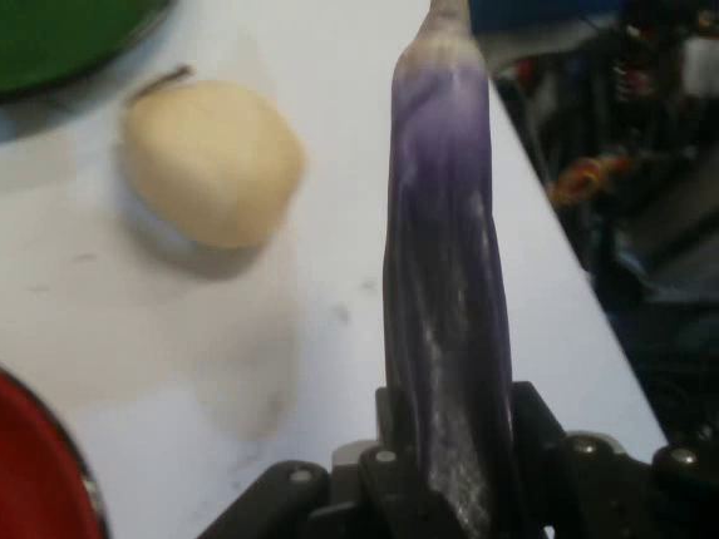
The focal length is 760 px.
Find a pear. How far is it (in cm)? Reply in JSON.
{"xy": [212, 159], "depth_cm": 34.3}
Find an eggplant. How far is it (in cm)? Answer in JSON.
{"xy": [451, 301], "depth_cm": 17.4}
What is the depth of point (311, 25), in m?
0.427
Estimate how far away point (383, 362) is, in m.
0.374
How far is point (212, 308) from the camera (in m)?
0.373
